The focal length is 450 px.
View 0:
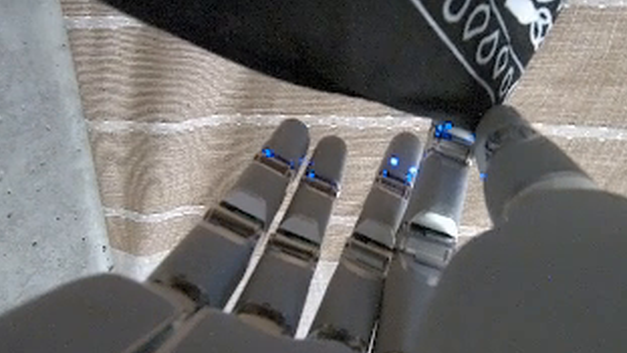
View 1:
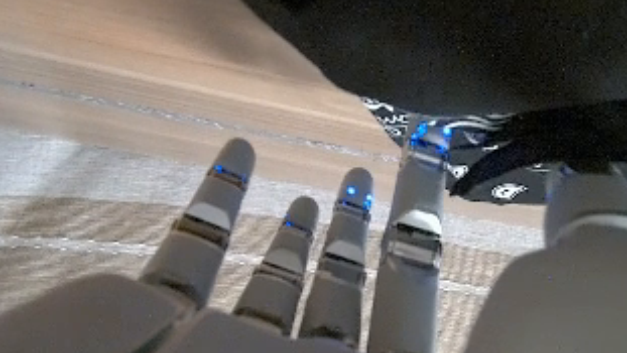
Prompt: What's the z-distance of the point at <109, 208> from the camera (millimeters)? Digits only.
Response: 602

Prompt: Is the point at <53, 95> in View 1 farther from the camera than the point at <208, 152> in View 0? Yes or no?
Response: no

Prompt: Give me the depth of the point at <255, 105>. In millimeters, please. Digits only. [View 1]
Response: 279

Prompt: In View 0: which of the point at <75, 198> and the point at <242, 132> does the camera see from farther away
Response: point at <75, 198>

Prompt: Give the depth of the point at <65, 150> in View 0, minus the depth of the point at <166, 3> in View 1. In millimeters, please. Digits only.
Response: 449

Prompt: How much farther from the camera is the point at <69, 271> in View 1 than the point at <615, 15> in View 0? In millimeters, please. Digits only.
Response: 223

